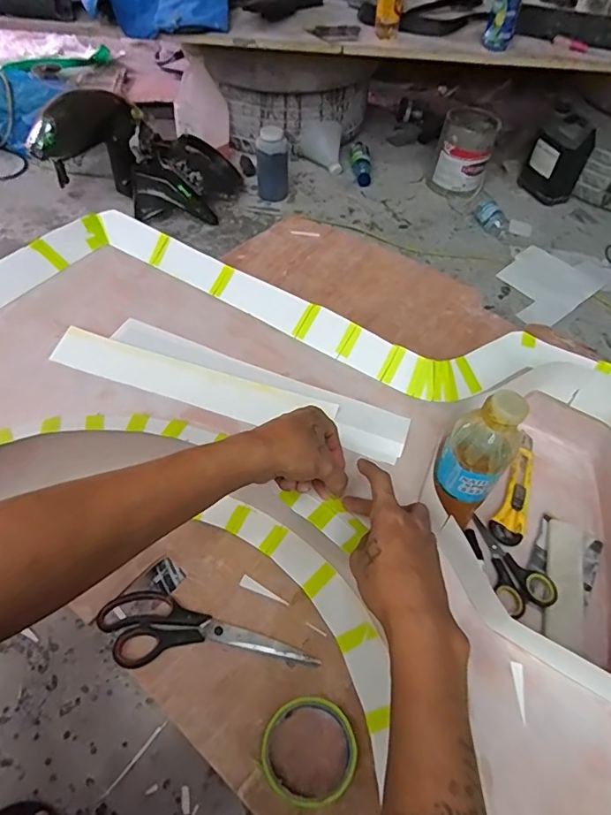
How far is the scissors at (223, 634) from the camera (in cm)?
53.1
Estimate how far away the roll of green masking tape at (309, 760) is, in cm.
48.0
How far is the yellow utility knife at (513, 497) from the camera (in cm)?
61.0
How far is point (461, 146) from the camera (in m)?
1.470
